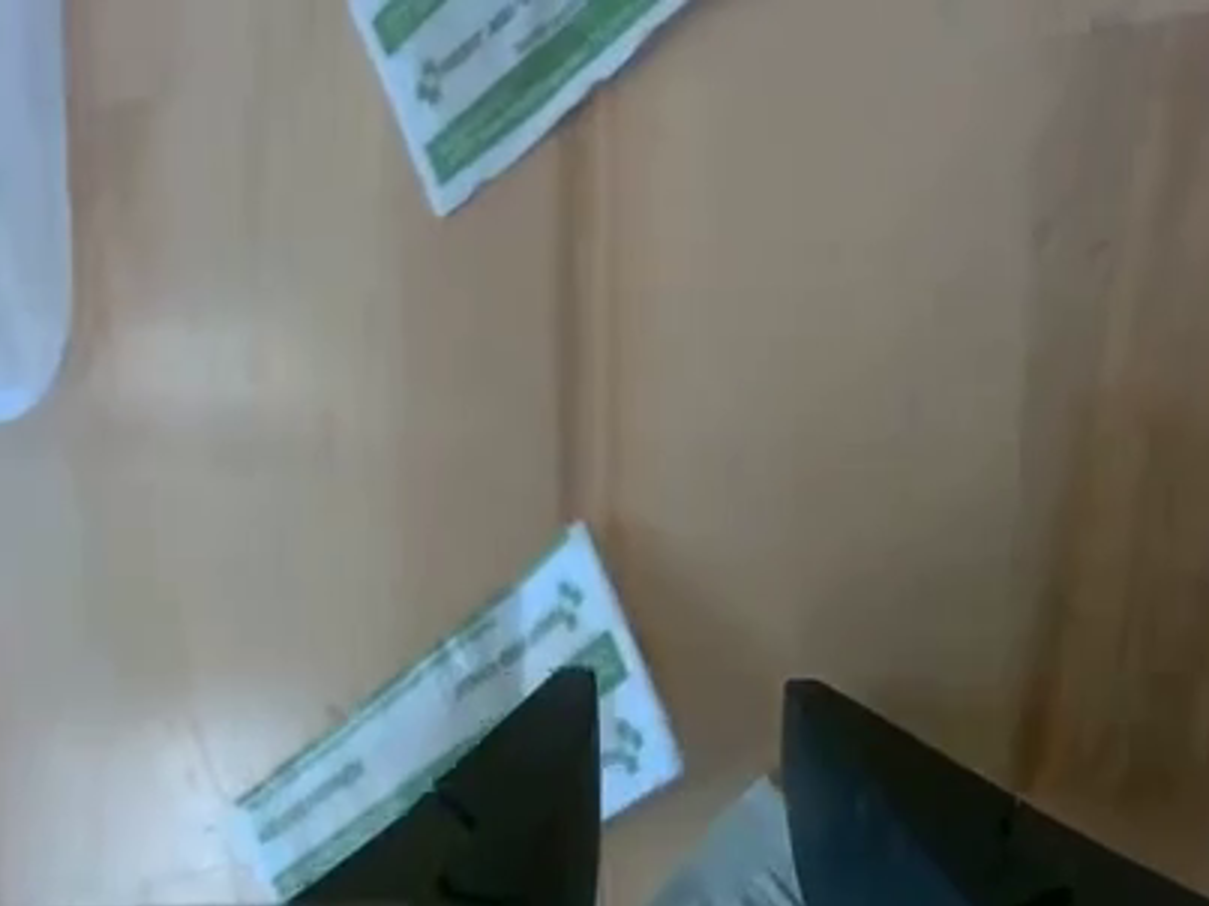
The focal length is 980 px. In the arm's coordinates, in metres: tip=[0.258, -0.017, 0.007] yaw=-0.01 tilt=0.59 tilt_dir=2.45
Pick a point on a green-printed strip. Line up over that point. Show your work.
Green-printed strip: pixel (562, 55)
Going straight down, the gripper lands at: (745, 702)
Error right in the picture: about -0.024 m
Error up in the picture: about 0.086 m
Picture right, in the arm's axes = (cos(yaw), sin(yaw)) = (cos(-0.01), sin(-0.01)) = (1.000, -0.010)
Picture up, in the arm's axes = (-sin(yaw), cos(yaw)) = (0.010, 1.000)
Move = error right * picture right + error up * picture up = -0.024 * (1.000, -0.010) + 0.086 * (0.010, 1.000) = (-0.023, 0.086) m
Target = tip + move = (0.258, -0.017) + (-0.023, 0.086) = (0.235, 0.069) m
Distance to move = sqrt((-0.023)^2 + 0.086^2) = 0.089 m
Lined up before the move (within 0.02 m)? 0.089 >= 0.02, so no
